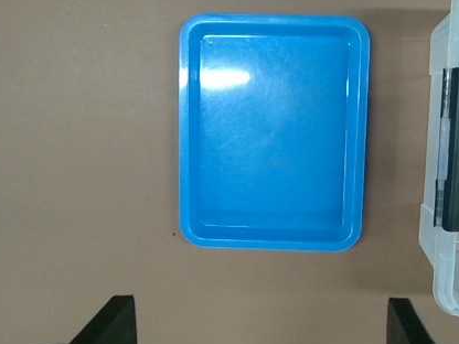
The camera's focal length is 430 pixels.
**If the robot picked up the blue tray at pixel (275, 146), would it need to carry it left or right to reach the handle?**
Right.

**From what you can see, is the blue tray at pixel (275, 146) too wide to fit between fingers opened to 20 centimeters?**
Yep.

